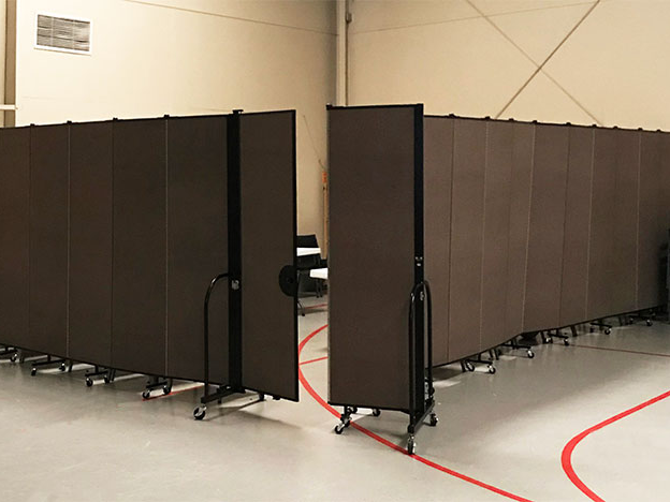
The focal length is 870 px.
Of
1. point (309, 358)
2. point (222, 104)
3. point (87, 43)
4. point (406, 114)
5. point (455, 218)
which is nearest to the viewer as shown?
point (406, 114)

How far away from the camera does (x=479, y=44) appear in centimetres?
1177

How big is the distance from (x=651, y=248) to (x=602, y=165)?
1477 mm

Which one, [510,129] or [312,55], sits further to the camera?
[312,55]

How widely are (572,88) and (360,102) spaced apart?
3369 millimetres

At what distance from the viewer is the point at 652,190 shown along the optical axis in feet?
32.2

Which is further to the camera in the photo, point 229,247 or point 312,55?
point 312,55

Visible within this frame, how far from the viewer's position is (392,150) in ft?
17.6

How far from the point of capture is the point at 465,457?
16.5 feet

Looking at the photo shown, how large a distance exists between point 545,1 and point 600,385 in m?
6.03

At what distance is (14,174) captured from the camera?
7.52m

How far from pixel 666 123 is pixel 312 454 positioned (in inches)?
284

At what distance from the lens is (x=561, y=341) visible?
890cm

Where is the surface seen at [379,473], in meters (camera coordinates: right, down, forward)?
(0.24, 1.22, 4.74)

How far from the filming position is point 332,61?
13095mm

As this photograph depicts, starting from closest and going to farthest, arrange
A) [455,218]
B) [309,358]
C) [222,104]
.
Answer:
[455,218] < [309,358] < [222,104]

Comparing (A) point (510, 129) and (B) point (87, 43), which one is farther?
(B) point (87, 43)

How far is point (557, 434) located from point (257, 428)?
192cm

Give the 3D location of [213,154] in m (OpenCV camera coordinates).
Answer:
(-0.87, -0.68, 6.15)

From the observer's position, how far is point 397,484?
458 centimetres

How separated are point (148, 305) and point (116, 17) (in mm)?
4751

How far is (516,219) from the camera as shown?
7532 millimetres

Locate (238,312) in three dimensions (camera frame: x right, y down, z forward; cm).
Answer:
(-67, 43, 606)
